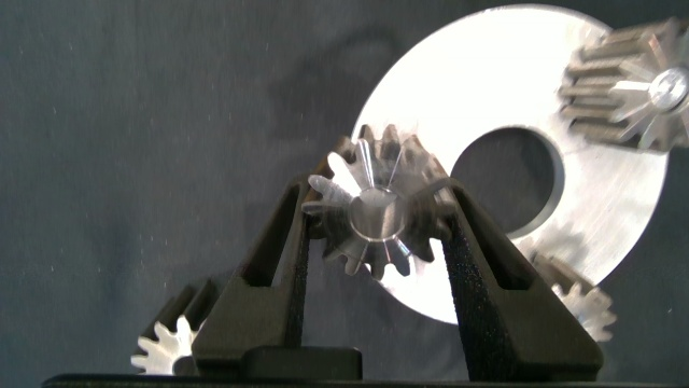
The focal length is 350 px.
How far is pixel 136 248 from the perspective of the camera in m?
0.159

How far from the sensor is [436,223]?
0.101 meters

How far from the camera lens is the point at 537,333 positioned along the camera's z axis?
6.7 centimetres

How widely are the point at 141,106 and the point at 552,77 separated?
0.550ft

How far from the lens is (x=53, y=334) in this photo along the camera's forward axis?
0.169 m

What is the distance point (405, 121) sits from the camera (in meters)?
0.140

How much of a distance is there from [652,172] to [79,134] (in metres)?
0.249

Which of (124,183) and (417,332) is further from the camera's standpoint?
(417,332)

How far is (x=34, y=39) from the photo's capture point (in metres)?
0.136

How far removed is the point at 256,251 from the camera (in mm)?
85

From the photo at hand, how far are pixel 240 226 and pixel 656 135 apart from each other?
0.533 ft

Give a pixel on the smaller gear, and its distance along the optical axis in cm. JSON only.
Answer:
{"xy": [371, 220], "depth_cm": 10.0}

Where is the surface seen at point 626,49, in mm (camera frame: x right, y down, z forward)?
(98, -50, 120)

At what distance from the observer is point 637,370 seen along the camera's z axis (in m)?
0.193

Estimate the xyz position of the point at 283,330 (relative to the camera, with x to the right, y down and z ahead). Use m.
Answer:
(-0.012, 0.027, 0.068)

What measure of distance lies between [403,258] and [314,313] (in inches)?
3.43

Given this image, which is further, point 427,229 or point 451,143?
point 451,143
